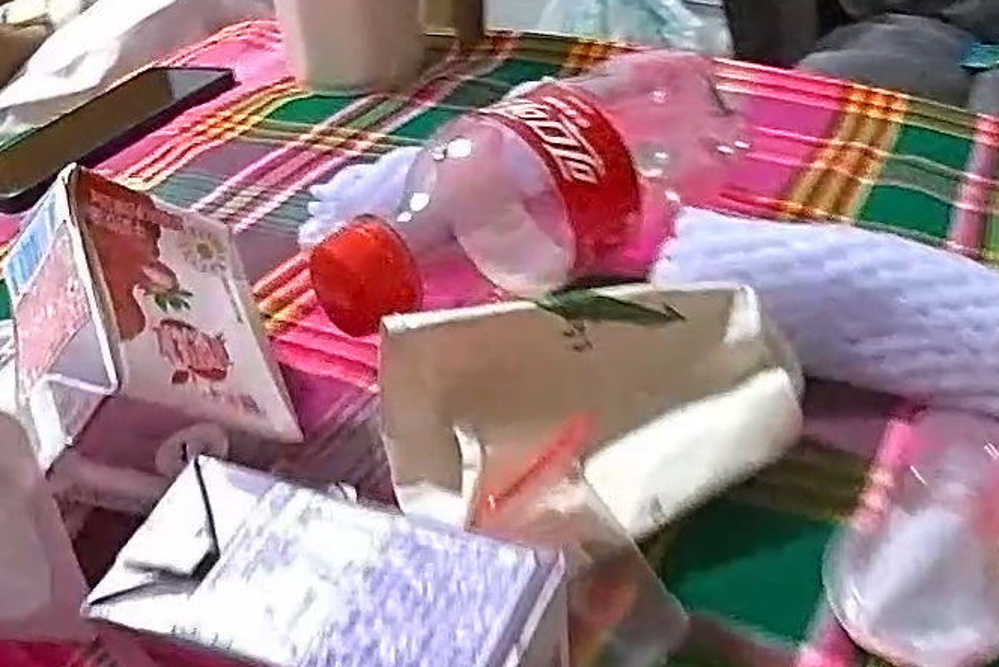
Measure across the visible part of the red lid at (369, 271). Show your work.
Actual span ≈ 2.8 cm
Endpoints: (321, 302), (408, 248)
Apparent span = √((408 - 321)² + (302 - 248)²) = 102 px
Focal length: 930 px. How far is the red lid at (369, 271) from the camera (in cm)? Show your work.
Distance from the camera = focal length × actual span / apparent span = 930 × 2.8 / 102 = 25.5 cm
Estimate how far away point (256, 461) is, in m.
0.20
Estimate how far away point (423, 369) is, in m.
0.20
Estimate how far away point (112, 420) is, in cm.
16.8
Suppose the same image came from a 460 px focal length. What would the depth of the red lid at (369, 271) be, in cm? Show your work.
Distance from the camera = focal length × actual span / apparent span = 460 × 2.8 / 102 = 12.6 cm
